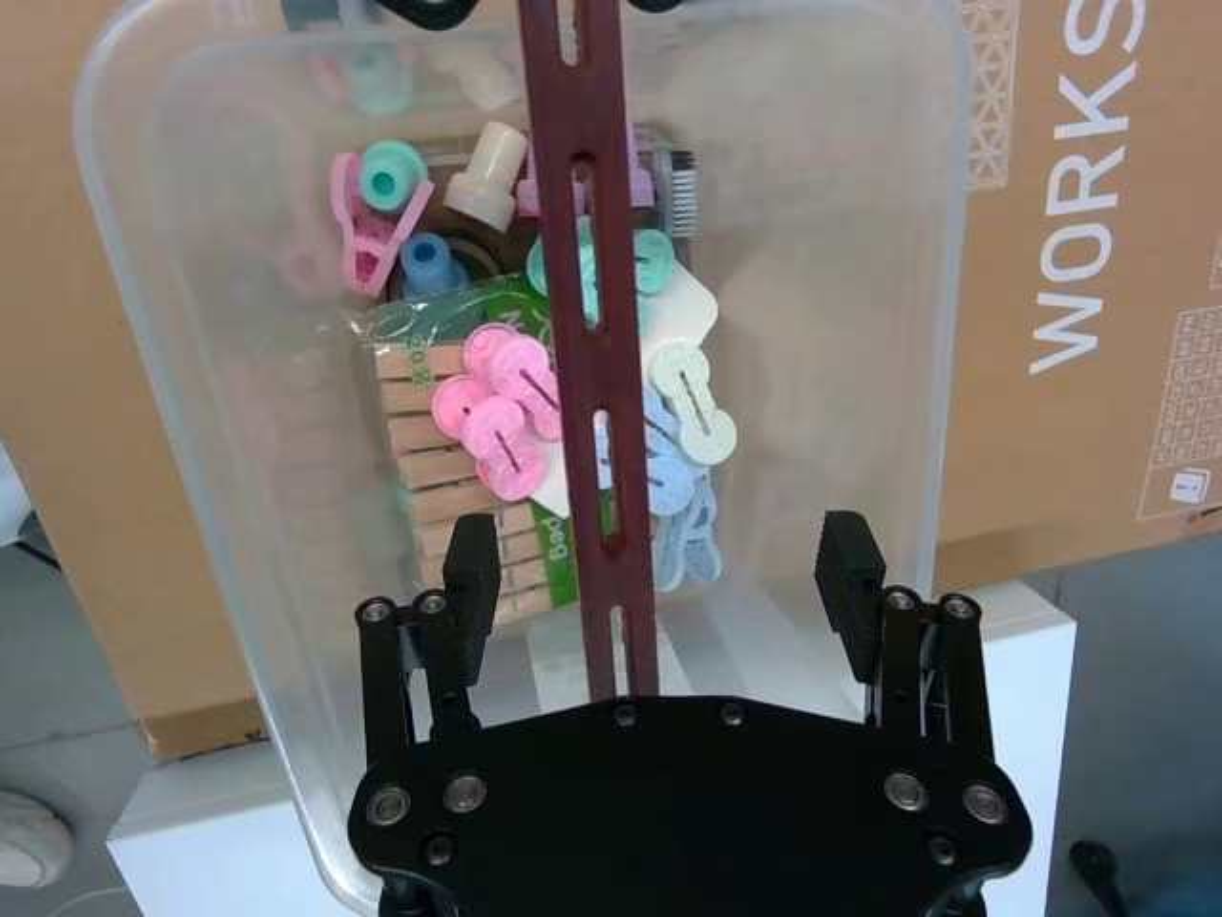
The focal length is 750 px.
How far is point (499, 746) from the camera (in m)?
0.118
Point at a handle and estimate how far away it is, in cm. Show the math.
Pixel: (600, 381)
Endpoints: (555, 350), (639, 344)
Size in the image = sqrt((639 - 555)**2 + (350 - 344)**2) = 84 px
Physical size ~ 1.7 cm
Distance from the camera = focal length * physical size / size in the image = 750 * 1.7 / 84 = 15.2 cm
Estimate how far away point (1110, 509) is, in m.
0.422
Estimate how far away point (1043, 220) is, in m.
0.350
